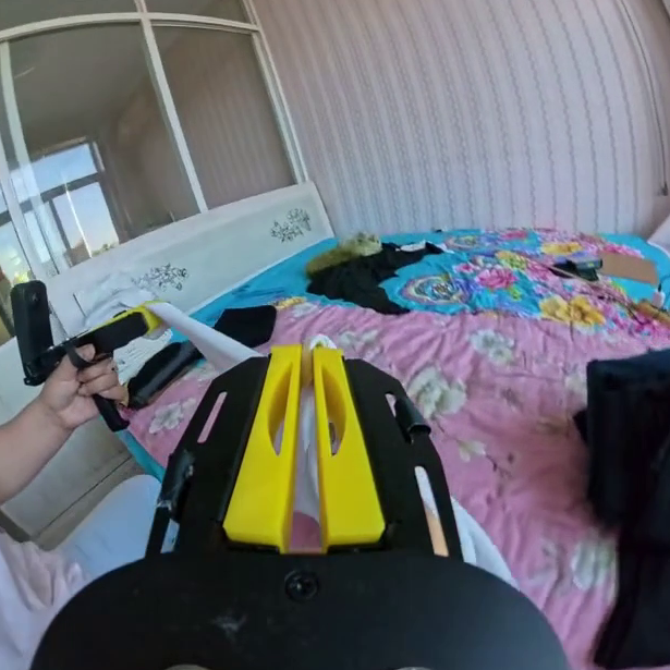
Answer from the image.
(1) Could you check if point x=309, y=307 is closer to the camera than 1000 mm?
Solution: No
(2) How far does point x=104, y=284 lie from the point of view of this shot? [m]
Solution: Approx. 1.385 m
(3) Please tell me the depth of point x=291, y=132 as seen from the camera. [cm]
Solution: Approx. 238.2 cm
